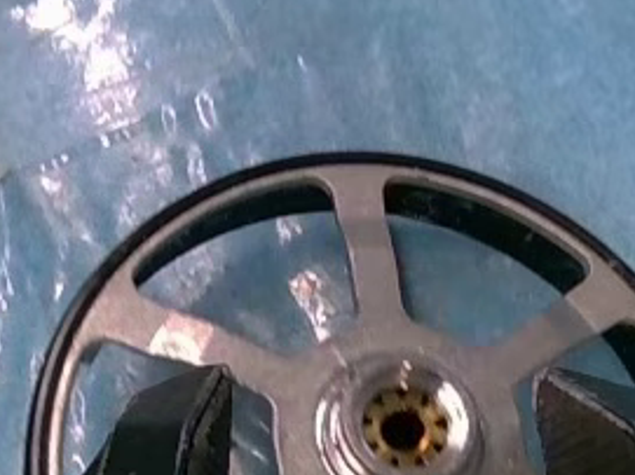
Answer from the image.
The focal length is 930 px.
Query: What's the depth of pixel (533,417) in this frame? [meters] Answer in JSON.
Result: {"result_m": 0.109}
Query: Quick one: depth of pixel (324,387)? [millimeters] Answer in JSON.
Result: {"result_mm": 108}
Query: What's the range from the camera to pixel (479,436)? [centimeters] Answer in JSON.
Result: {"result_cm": 10.8}
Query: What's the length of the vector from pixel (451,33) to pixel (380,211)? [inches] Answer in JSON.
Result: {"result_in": 1.6}
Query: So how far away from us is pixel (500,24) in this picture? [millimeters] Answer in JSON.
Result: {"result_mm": 153}
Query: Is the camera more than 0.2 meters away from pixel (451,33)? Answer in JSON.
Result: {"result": false}
